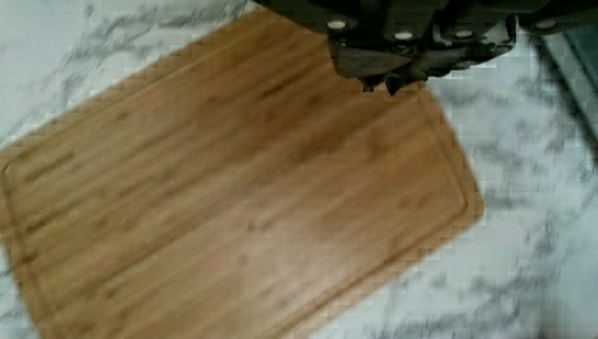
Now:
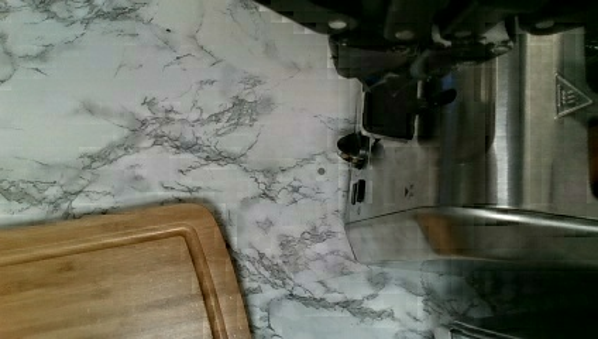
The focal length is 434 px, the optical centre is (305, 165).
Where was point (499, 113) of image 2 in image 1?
out of view
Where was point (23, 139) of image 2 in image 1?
out of view
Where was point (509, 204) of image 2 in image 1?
out of view
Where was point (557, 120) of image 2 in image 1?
out of view
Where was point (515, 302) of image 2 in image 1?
out of view
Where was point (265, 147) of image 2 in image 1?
out of view
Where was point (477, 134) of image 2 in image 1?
out of view
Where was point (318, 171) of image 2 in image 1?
out of view
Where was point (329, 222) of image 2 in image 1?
out of view
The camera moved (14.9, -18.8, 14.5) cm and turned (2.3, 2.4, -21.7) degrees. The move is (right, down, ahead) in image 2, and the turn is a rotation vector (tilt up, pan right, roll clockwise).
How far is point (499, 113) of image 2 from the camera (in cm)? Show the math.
In image 1: out of view, so can't triangulate
Depth by eye ≈ 18.8 cm
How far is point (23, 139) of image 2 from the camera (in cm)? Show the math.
In image 1: out of view, so can't triangulate
Depth by eye ≈ 33.1 cm
